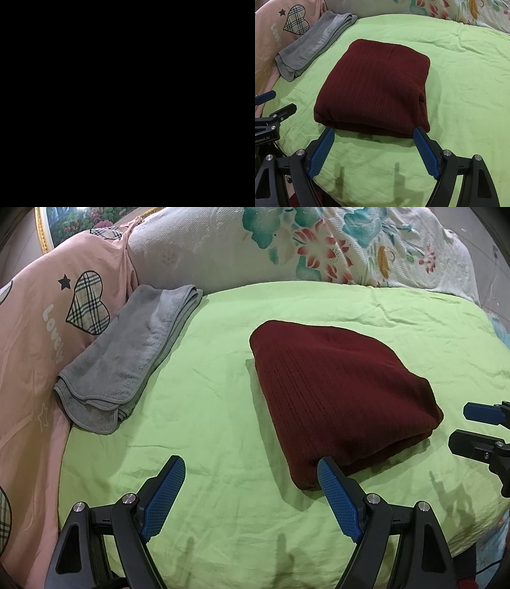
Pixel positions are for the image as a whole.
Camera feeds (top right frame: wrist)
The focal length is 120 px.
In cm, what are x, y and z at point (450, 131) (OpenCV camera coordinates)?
(12.9, 5.5, 19.8)

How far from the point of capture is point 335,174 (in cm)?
19.4

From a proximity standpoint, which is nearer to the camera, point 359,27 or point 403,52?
point 403,52

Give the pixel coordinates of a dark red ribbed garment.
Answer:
(374,88)

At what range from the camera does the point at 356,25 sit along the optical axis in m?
0.516

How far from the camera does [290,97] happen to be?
13.67 inches

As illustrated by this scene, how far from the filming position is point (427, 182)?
6.27 inches

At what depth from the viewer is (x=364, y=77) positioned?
0.229m

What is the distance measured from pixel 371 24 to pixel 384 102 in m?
0.473

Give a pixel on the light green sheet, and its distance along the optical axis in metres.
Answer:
(472, 88), 0.230 metres

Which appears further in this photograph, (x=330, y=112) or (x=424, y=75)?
(x=424, y=75)

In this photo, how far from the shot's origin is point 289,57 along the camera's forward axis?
45.7 centimetres

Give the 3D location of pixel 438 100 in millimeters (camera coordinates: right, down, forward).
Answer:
(123, -6, 246)

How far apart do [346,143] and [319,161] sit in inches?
6.04

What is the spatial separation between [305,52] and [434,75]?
538mm

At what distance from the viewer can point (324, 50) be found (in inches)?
19.12

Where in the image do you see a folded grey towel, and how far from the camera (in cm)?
[316, 45], 46.1 cm

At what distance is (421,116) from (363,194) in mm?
170

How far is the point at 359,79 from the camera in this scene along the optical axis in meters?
0.227

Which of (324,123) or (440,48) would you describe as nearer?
(324,123)
